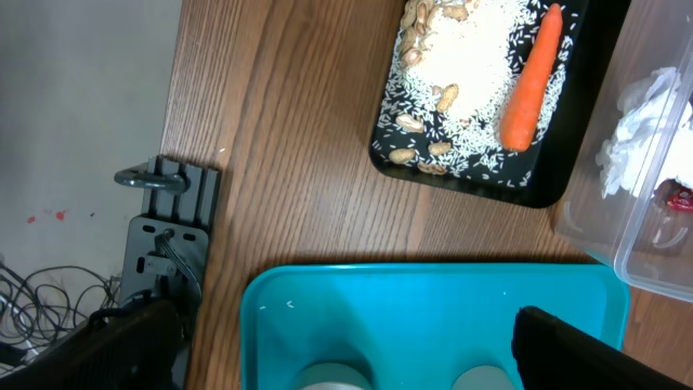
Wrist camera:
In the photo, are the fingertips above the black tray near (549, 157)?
no
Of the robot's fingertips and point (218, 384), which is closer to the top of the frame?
the robot's fingertips
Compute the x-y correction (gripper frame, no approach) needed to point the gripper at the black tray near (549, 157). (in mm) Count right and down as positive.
195, 44
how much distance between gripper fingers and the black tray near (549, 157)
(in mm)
321
